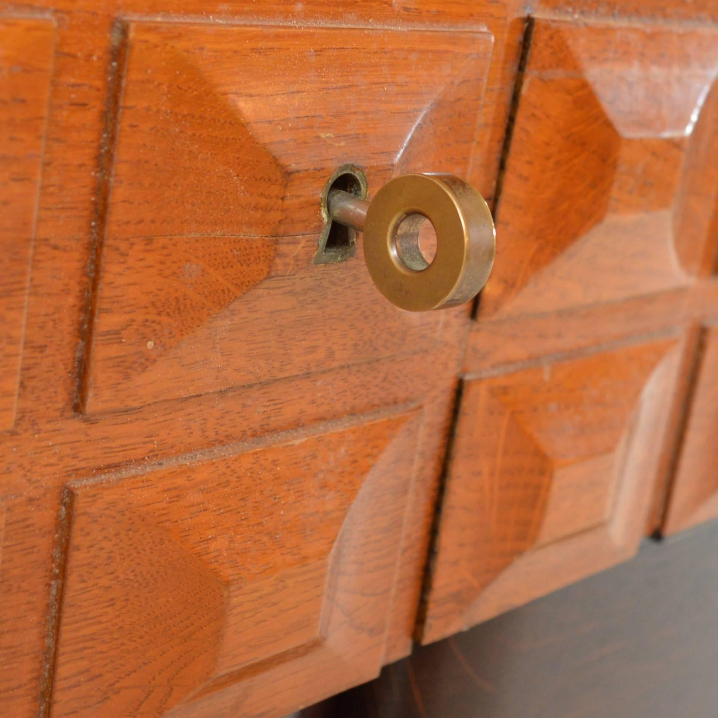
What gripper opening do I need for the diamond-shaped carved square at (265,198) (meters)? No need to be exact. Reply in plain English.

The width of the diamond-shaped carved square at (265,198) is 0.08 meters.

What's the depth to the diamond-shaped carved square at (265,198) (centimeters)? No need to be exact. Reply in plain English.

In this image, the depth of the diamond-shaped carved square at (265,198) is roughly 34 centimeters.

